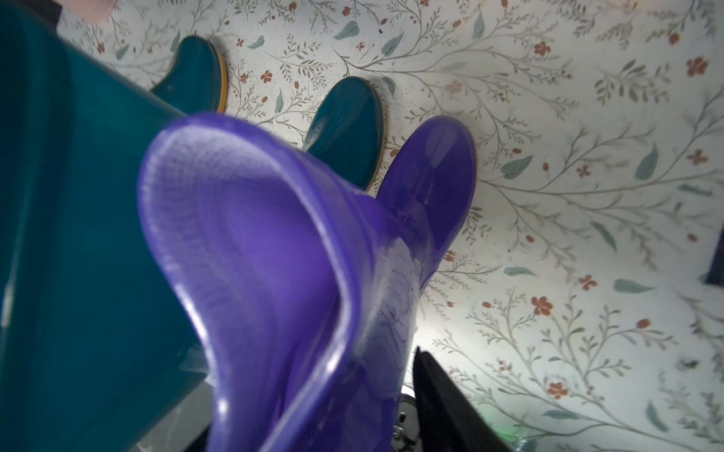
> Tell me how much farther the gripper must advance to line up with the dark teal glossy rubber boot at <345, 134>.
Looks like 210 mm.
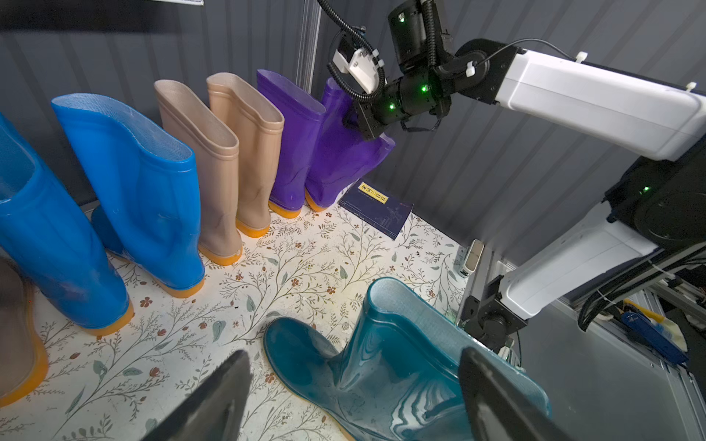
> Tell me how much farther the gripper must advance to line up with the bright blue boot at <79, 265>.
Looks like 153 mm.
